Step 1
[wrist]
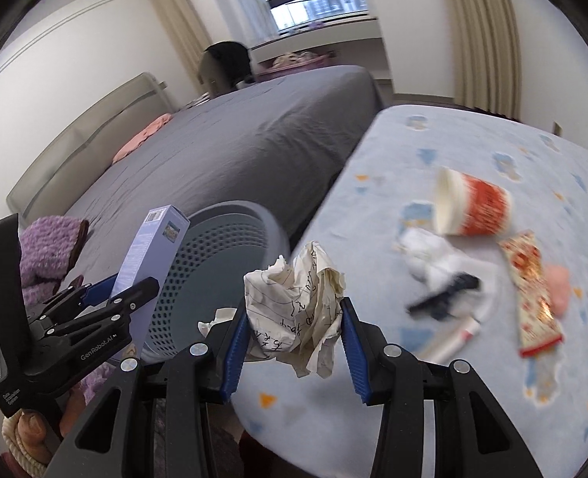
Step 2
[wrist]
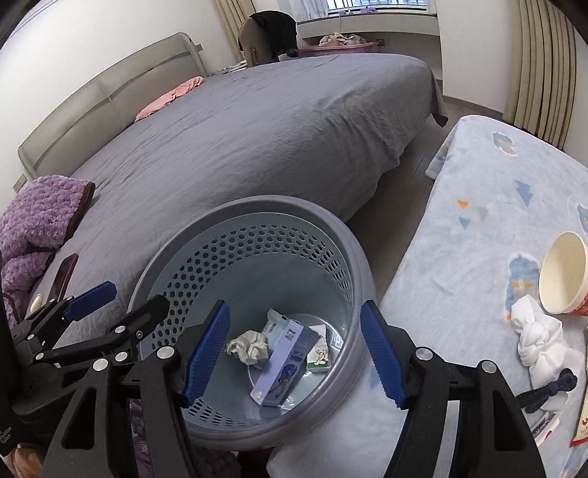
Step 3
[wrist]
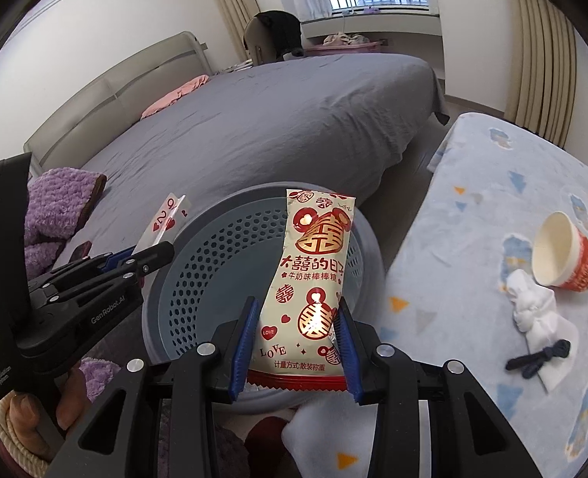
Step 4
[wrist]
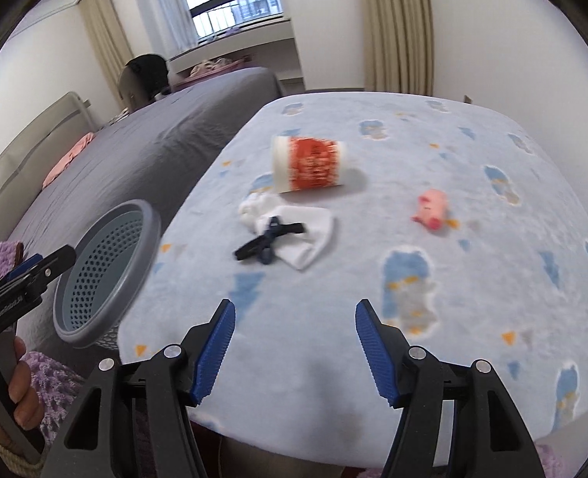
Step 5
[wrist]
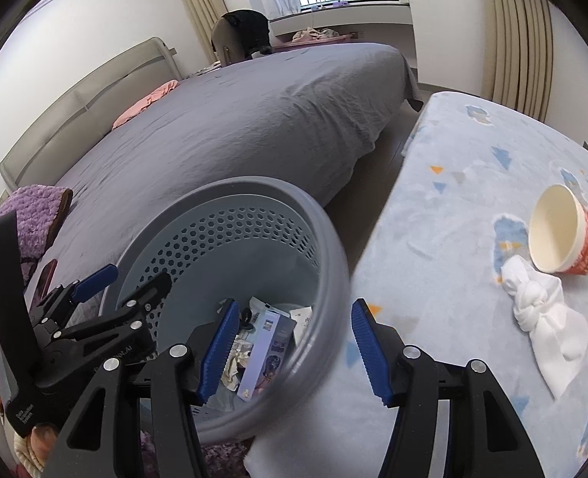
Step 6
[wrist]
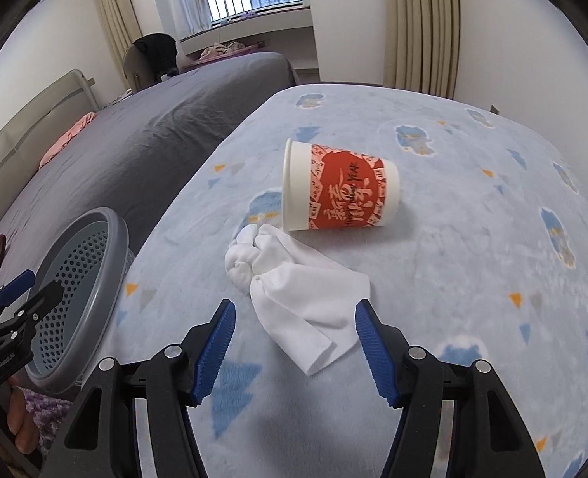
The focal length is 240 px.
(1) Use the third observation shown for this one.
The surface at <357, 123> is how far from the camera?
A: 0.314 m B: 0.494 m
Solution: B: 0.494 m
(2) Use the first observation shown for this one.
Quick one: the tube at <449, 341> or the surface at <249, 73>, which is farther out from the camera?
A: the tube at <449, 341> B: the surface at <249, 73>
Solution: B: the surface at <249, 73>
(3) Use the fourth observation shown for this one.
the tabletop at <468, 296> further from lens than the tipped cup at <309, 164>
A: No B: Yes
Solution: A: No
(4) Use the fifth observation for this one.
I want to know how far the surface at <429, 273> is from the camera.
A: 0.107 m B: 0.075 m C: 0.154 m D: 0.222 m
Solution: C: 0.154 m
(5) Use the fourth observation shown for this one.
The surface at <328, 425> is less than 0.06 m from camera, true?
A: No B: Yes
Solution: A: No
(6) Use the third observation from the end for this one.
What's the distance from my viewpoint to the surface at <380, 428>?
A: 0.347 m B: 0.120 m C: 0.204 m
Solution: B: 0.120 m
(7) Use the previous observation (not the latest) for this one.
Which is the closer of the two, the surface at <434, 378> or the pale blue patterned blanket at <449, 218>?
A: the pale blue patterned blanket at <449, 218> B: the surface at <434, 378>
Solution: B: the surface at <434, 378>
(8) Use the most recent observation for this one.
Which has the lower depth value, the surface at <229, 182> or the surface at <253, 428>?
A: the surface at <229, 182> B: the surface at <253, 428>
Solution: B: the surface at <253, 428>
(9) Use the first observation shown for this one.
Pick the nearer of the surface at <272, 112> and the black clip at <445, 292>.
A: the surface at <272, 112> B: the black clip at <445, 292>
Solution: B: the black clip at <445, 292>
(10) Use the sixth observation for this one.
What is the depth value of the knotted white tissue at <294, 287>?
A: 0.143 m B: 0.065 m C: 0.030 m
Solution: A: 0.143 m
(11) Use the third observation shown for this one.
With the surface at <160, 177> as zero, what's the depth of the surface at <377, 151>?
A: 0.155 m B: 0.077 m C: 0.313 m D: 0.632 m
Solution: A: 0.155 m
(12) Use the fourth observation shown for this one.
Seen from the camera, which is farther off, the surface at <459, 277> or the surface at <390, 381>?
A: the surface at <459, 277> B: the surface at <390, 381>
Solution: A: the surface at <459, 277>
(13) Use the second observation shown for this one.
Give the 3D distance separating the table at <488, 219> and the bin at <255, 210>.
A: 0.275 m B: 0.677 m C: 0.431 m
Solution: A: 0.275 m
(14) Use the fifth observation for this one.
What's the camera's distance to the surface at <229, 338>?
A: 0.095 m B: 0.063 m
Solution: A: 0.095 m
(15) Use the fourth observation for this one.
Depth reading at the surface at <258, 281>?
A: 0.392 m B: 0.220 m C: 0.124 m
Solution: B: 0.220 m
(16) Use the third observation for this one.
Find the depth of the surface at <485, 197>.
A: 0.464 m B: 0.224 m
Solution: B: 0.224 m
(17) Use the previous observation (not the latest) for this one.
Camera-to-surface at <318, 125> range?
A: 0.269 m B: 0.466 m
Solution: B: 0.466 m
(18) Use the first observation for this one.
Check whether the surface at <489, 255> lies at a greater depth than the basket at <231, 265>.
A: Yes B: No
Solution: B: No
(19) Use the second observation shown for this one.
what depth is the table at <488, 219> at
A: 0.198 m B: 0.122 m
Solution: A: 0.198 m
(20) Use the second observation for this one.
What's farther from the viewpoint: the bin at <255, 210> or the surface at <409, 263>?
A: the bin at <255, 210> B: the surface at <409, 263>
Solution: A: the bin at <255, 210>
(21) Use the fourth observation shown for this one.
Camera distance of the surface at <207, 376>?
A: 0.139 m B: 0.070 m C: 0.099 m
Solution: B: 0.070 m
